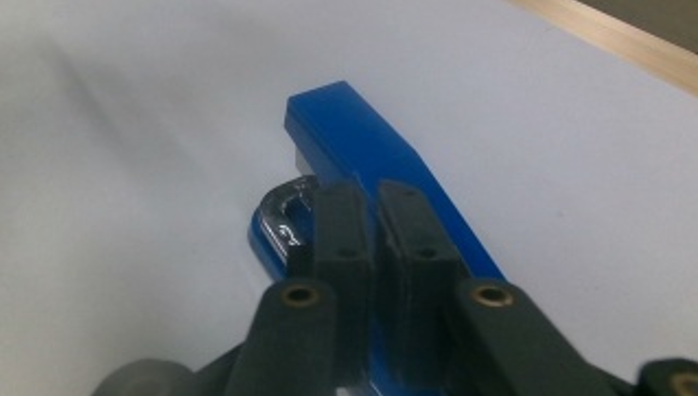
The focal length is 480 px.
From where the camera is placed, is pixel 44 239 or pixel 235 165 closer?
pixel 44 239

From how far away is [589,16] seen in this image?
1.266ft

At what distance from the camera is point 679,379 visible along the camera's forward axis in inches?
2.14

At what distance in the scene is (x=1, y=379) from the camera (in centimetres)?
13.9

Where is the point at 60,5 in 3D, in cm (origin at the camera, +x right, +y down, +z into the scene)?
(-19.5, -13.0, 30.6)

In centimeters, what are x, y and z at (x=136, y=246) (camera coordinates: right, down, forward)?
(-8.1, 1.8, 17.7)

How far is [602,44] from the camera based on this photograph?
352mm

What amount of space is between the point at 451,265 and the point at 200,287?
0.394ft

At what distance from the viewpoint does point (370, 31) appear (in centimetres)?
30.4

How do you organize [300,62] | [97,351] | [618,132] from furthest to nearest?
[300,62] → [618,132] → [97,351]

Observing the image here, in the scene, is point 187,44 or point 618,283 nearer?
point 618,283

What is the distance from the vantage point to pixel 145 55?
26.9 cm

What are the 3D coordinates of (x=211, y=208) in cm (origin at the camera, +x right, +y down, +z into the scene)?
(-5.7, 0.4, 19.3)

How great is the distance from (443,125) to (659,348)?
0.424 ft

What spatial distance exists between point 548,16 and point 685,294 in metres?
0.27

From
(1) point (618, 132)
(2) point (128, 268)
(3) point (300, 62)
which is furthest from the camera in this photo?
(3) point (300, 62)

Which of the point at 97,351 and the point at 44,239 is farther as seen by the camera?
the point at 44,239

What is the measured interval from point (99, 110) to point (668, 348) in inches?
10.24

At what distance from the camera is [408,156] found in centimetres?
13.1

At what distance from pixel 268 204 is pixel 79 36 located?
19.9 cm

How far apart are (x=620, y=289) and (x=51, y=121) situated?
0.852 ft

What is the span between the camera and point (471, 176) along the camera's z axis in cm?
21.8

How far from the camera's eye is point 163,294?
164mm
